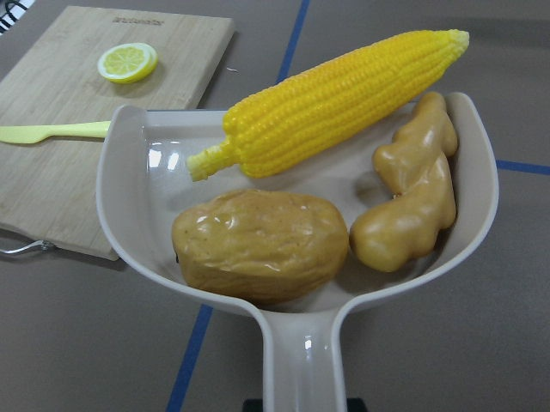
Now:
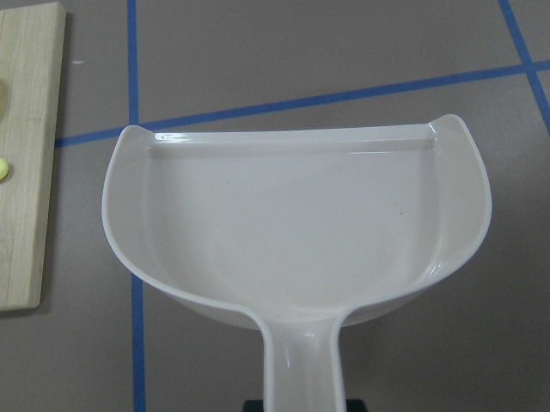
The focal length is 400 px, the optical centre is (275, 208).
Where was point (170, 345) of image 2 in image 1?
[231, 348]
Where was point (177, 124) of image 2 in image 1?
hidden
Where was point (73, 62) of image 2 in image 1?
[227, 68]
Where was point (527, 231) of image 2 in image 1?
out of view
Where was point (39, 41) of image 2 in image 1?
[206, 43]
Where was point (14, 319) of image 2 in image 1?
[87, 268]
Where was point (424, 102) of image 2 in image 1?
out of view
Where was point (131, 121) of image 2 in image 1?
hidden
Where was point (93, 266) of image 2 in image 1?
hidden
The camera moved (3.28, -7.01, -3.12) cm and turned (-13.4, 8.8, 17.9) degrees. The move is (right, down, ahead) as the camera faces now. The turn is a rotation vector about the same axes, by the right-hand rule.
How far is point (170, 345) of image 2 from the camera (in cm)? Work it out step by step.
Same point in image 1: (231, 348)
Lens distortion: small
Without the rotation = (231, 348) rotated by (13.4, -8.8, -17.9) degrees = (202, 268)
Shift in y = 268 - 345 = -77 px
Pixels from centre = 268 - 208 = 60 px
Depth = (focal length * move down - pixels from centre * move ahead) / shift = (400 * (-7.01) - 60 * (-3.12)) / (-77) = (-2804 - (-187.2)) / (-77) = -2616.8 / (-77) = 34.0 cm
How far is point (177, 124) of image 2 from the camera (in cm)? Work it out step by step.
Same point in image 1: hidden, so can't triangulate
Estimated depth ≈ 40.0 cm
